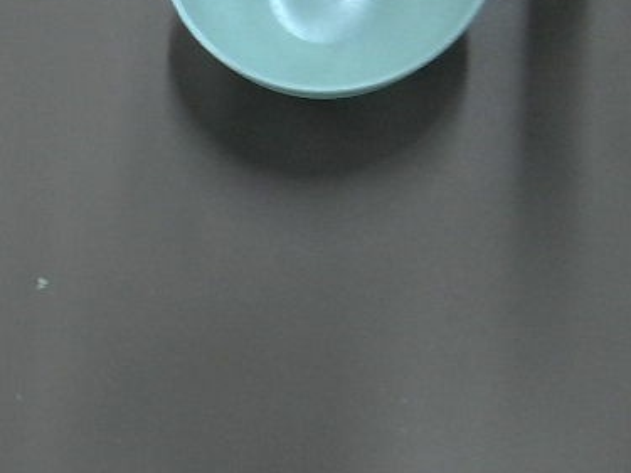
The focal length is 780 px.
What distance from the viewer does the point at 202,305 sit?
1.140 feet

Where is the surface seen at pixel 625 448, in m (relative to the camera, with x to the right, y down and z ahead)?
(0.127, 0.088, 0.338)

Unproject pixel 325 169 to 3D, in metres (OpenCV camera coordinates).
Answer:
(0.004, -0.030, 0.353)

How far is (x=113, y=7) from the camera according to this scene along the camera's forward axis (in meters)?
0.363

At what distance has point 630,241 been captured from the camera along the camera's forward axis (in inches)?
13.65

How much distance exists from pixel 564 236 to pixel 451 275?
50 millimetres

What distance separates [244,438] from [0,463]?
0.370ft

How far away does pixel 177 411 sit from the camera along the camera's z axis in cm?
34.3

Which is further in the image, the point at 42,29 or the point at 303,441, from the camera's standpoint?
the point at 42,29

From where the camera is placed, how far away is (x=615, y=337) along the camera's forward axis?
0.343m

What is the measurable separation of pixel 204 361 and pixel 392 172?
11.9cm

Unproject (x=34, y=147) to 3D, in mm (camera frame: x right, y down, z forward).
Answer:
(-133, -42, 357)

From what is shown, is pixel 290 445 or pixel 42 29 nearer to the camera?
pixel 290 445

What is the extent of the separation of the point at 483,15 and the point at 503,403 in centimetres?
17.1

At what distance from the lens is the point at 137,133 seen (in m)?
0.356

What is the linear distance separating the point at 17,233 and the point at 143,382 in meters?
0.092

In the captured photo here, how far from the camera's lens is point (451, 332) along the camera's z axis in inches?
13.55

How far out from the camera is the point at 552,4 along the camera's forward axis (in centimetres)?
35.9

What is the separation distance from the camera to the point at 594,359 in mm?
342

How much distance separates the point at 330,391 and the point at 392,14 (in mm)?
169
